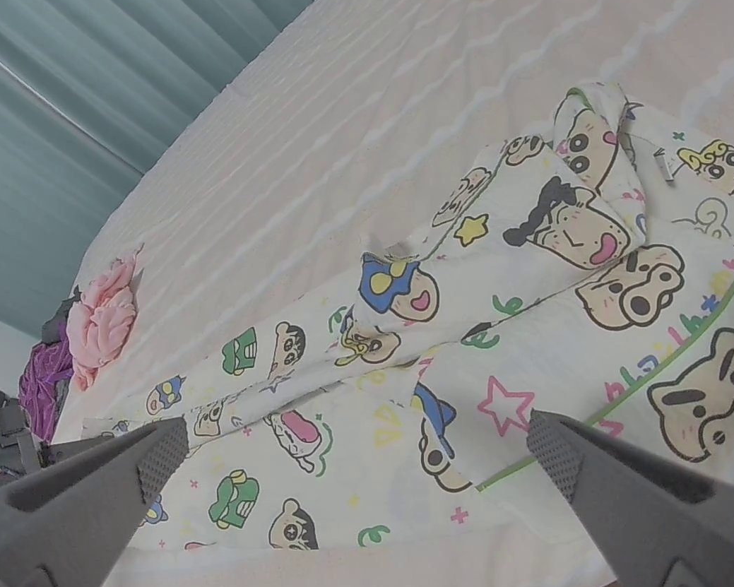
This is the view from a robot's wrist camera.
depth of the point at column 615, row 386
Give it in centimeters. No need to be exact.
12 cm
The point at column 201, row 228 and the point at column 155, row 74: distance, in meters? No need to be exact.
1.26 m
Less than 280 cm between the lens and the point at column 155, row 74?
yes
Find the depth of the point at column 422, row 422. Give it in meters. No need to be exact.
0.19 m
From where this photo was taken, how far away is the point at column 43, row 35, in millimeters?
941 mm
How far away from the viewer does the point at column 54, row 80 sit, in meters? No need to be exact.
1.09 m
